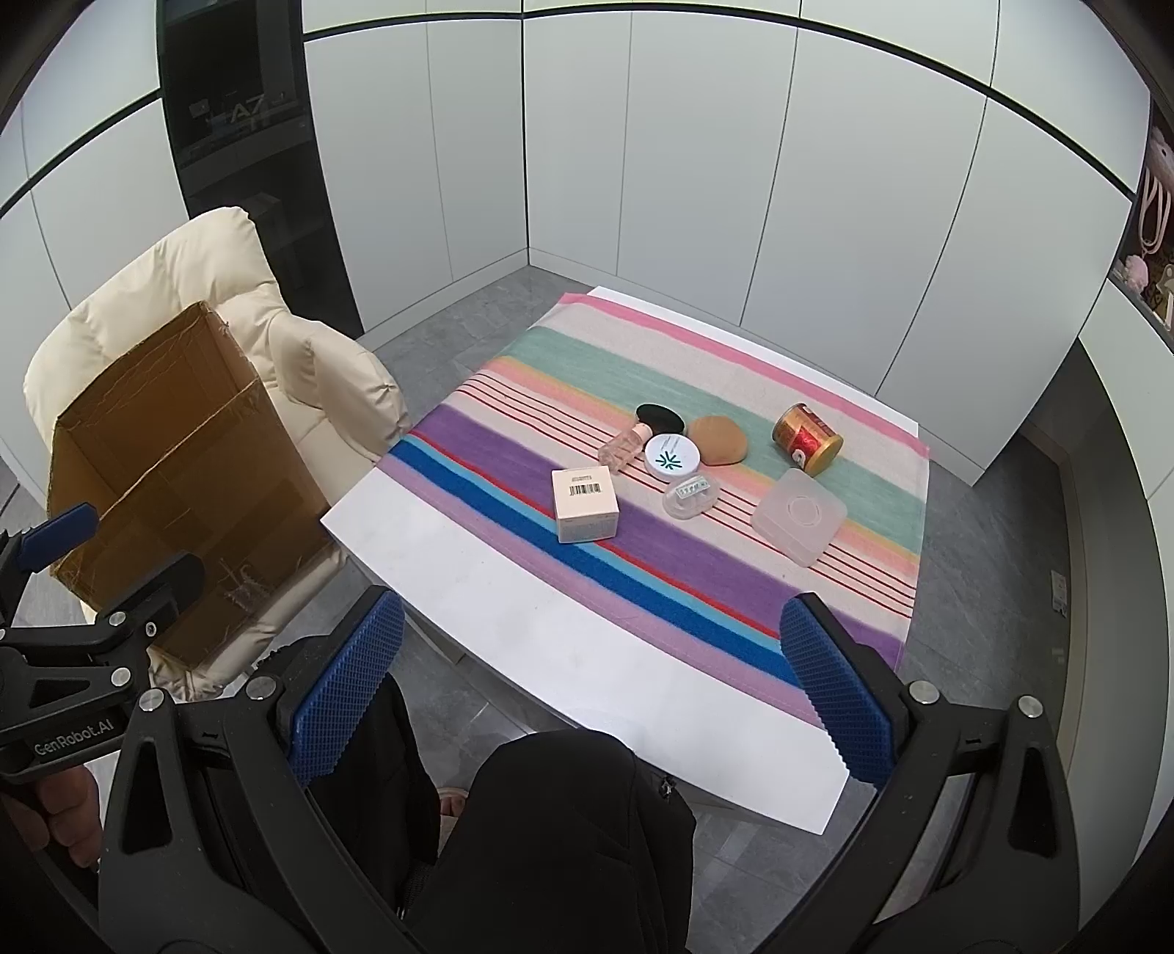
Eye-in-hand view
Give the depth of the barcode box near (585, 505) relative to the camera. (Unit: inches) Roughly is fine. The barcode box near (585, 505) sits about 15 inches away.
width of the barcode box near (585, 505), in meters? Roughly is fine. The barcode box near (585, 505): about 0.05 meters.
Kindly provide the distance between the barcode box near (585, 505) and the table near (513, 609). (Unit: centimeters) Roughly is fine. Roughly 11 centimeters.
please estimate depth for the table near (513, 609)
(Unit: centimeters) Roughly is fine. It's roughly 36 centimeters from the lens.
